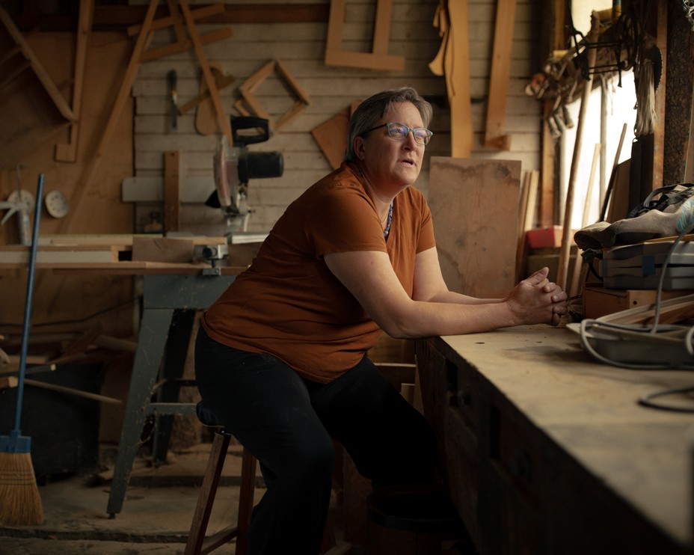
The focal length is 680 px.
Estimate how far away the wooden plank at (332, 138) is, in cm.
421.5
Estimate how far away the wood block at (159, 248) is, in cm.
328.9
